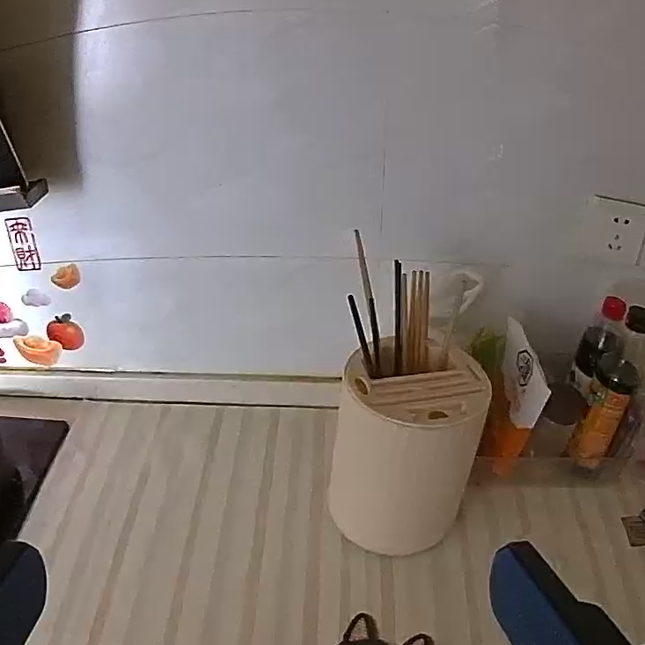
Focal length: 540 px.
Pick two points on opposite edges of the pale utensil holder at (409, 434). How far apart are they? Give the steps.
True span: about 13.1 cm
Opposite edges: (335, 440), (473, 458)
Apparent span = sqrt((473 - 335)^2 + (458 - 440)^2) = 139 px
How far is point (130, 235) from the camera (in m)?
0.601
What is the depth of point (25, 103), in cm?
49.5
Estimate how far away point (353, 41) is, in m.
0.440
